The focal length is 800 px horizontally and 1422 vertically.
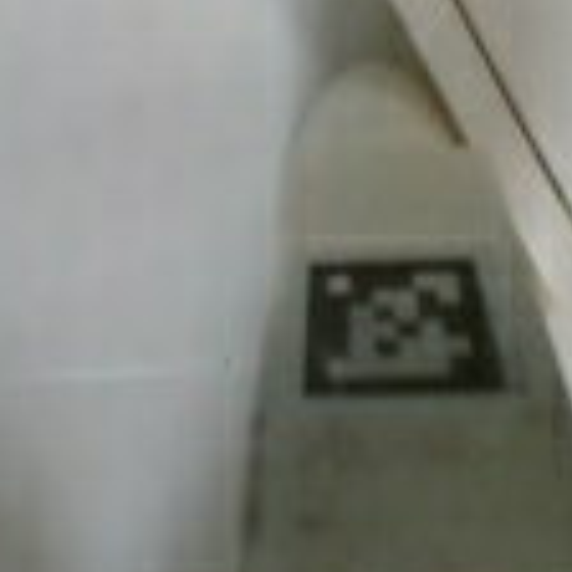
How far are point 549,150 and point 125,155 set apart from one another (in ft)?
0.237

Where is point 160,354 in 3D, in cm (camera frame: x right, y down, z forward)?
(-2.3, 0.7, 15.1)

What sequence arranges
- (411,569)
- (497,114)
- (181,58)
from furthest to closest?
(181,58) > (497,114) > (411,569)

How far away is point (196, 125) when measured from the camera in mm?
142

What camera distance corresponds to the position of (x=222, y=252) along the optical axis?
147mm

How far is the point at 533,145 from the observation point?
0.117 metres

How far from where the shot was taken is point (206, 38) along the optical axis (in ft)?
0.457

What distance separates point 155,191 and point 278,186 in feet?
0.071

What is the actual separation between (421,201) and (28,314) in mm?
84

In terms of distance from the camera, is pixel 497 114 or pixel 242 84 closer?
pixel 497 114

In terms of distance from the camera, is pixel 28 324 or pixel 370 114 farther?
pixel 28 324

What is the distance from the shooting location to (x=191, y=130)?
5.61 inches

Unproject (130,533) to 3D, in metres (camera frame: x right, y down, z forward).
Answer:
(-0.029, 0.026, 0.157)

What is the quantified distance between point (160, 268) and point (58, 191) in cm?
1.9

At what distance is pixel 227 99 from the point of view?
0.464ft

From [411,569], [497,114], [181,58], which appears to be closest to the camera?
[411,569]

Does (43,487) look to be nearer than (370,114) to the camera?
No

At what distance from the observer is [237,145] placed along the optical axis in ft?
0.468

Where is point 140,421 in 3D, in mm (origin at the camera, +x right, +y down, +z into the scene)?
(-27, 14, 153)

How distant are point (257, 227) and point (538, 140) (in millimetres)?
52

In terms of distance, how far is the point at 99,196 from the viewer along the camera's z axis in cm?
14.5

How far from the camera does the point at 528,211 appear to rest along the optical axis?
0.119m
